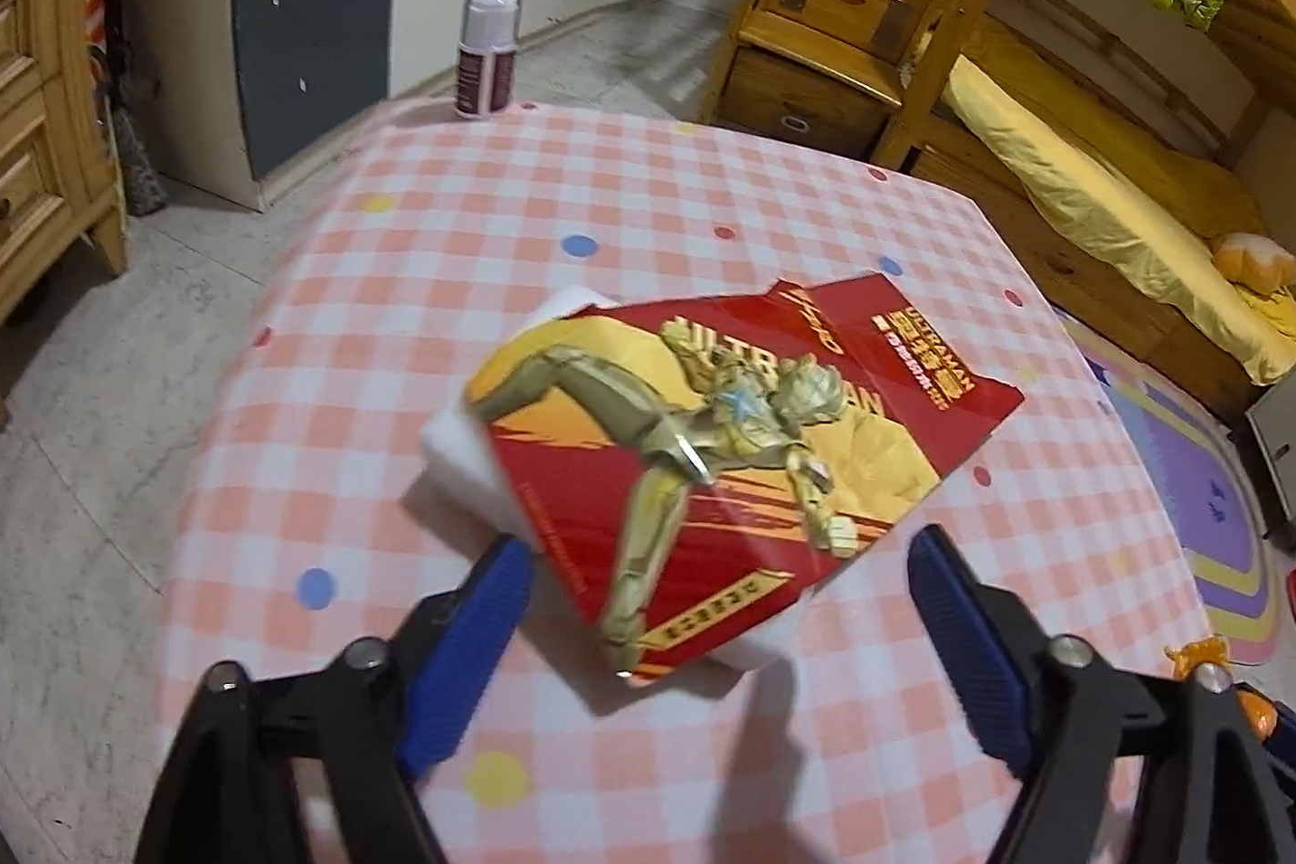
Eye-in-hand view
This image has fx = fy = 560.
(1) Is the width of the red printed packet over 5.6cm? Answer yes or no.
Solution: Yes
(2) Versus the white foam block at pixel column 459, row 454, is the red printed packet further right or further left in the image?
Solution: Right
